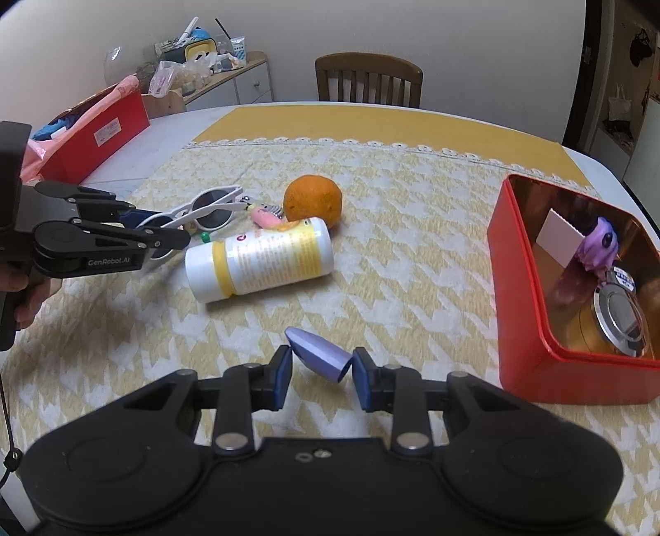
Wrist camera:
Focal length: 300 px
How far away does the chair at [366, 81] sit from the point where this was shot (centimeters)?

It's about 98.5 cm away.

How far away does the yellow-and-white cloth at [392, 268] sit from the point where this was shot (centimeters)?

It's about 24.9 cm away.

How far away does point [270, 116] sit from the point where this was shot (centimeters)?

It's about 51.0 cm away.

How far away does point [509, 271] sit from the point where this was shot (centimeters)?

It's about 19.6 cm away.

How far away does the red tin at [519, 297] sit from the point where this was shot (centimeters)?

It's about 17.0 cm away.

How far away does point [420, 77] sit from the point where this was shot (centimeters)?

It's about 79.4 cm away.

